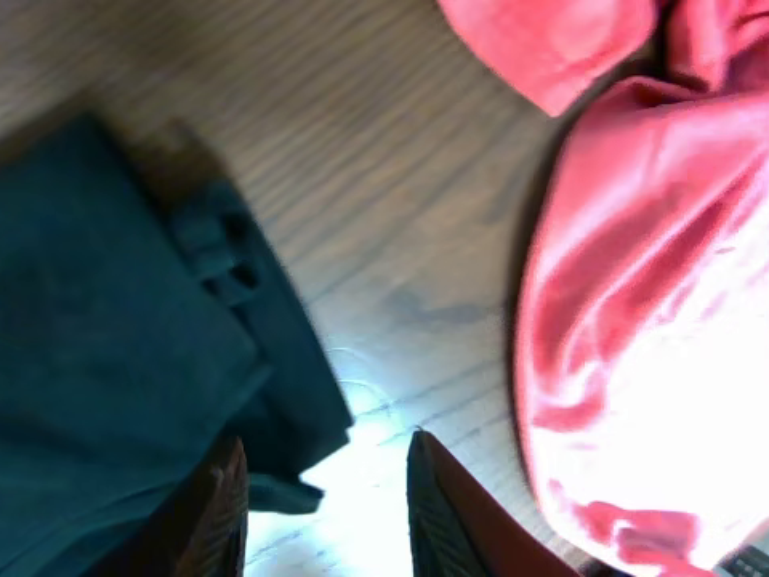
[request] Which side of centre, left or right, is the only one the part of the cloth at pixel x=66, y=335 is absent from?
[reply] Right.
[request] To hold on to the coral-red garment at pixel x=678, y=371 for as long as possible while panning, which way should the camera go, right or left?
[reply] Right.
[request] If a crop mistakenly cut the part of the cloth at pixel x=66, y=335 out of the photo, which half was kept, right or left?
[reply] Right.
